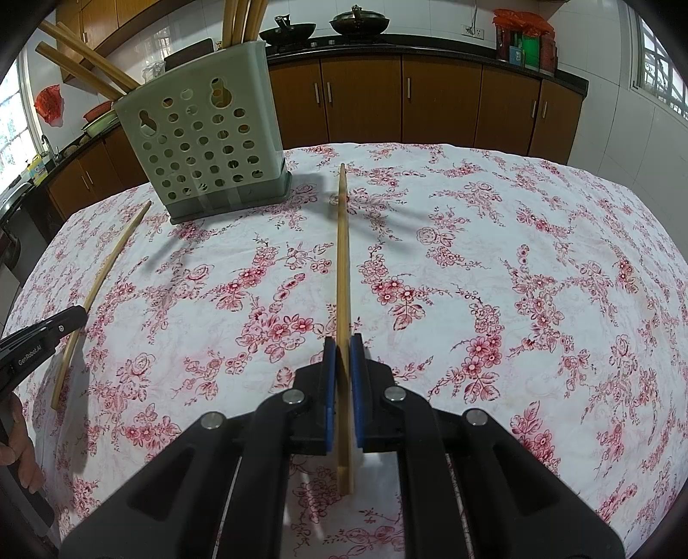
What distance separates point (190, 289) from the camera? Report lengths in inches.
Answer: 6.4 inches.
What distance separates point (560, 279) from the camera? Report lengths in inches.
Answer: 5.6 inches.
What distance separates point (381, 70) from the camera? Report lengths in inches.
Answer: 36.3 inches.
What distance separates point (465, 428) from the camera? Report lengths in inches.
Answer: 2.4 inches.
What distance separates point (335, 259) from the camera? Report lengths in inches.
Answer: 6.7 inches.
What distance separates point (480, 130) from the camera? Report lengths in inches.
Answer: 43.1 inches.
